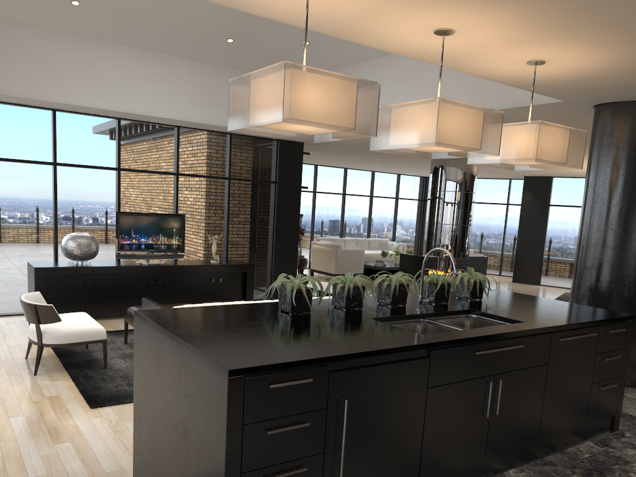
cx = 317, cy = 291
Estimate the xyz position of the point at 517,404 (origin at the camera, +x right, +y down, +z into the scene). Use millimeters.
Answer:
(1154, 653, 3168)

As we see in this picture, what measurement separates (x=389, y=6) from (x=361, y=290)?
5.09 feet

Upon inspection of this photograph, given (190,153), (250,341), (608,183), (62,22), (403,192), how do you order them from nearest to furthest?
1. (250,341)
2. (608,183)
3. (62,22)
4. (190,153)
5. (403,192)

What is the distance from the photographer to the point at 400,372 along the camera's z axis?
2.57 metres

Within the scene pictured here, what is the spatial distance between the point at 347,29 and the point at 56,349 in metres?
4.49

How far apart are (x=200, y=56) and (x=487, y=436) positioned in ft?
21.2

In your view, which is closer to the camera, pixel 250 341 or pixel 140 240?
pixel 250 341

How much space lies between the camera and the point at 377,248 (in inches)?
614

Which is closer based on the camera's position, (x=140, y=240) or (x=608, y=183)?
(x=608, y=183)

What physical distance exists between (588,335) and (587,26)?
180cm

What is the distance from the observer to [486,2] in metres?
2.72

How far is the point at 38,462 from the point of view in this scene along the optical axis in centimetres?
344

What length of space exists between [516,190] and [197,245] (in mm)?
10174

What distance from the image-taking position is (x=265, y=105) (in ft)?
8.19

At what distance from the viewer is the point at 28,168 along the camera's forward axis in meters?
7.17

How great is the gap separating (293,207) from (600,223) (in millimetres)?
5461

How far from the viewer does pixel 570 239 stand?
13561mm

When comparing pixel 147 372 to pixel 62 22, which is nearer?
pixel 147 372

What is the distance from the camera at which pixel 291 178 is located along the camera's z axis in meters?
9.34

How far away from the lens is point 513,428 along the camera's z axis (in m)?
3.18

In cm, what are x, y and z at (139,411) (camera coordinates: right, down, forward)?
(-97, 66, 299)

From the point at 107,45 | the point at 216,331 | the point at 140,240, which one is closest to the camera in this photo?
the point at 216,331

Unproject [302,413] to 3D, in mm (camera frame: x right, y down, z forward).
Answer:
(-66, 511, 2279)
